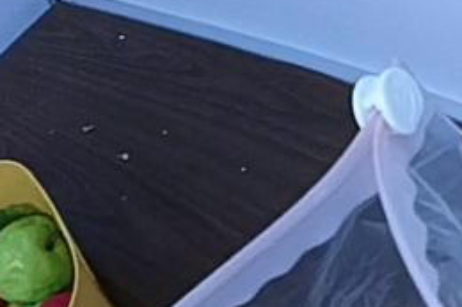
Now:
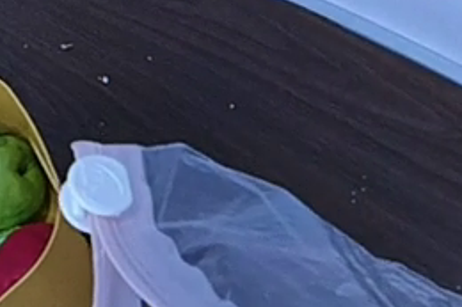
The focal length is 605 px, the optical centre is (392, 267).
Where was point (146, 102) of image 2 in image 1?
[164, 173]
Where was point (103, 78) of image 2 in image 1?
[123, 155]
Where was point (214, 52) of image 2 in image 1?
[223, 120]
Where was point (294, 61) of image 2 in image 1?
[299, 120]
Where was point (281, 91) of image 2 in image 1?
[289, 150]
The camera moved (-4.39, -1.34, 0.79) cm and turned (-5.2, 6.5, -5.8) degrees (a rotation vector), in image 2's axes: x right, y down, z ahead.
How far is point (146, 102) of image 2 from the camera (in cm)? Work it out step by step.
Same point in image 1: (164, 173)
Lens distortion: too large to triangulate
Depth ≈ 50.2 cm
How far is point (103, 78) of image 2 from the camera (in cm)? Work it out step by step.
Same point in image 1: (123, 155)
Lens distortion: too large to triangulate
Depth ≈ 51.0 cm
